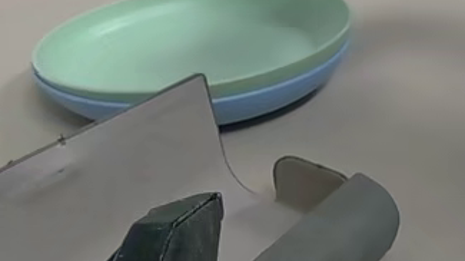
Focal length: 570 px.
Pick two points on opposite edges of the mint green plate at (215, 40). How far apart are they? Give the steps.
True size ≈ 19.2 cm
Edge pixels: (34, 58), (349, 28)
Size in the image = √((349 − 34)² + (58 − 28)²) = 316 px
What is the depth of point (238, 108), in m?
0.289
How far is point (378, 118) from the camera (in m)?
0.306
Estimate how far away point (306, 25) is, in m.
0.406
